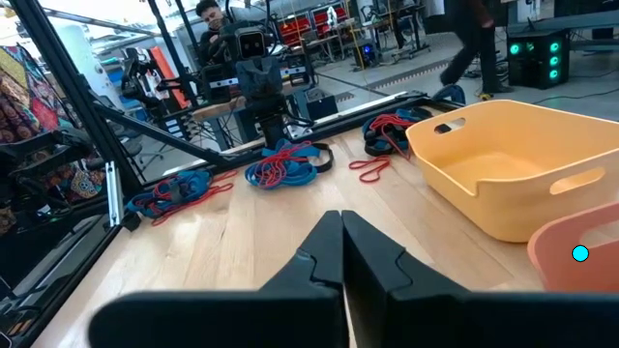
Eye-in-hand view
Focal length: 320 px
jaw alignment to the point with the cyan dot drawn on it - 16.9 centimetres to the right and 6.6 centimetres down.
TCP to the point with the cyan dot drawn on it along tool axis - 7.8 centimetres.
